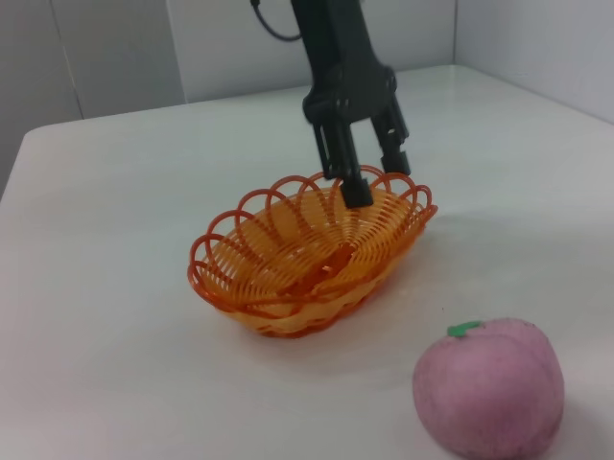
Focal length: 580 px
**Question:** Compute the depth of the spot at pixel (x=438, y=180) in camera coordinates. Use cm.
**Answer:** 49.8

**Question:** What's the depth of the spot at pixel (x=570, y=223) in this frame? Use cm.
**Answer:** 41.8

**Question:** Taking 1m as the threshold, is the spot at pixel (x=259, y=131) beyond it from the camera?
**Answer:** no

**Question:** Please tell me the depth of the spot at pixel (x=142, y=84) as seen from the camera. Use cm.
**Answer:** 84.6

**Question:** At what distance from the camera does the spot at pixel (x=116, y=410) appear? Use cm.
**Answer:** 29.0

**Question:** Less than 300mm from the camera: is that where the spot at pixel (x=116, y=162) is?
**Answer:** no

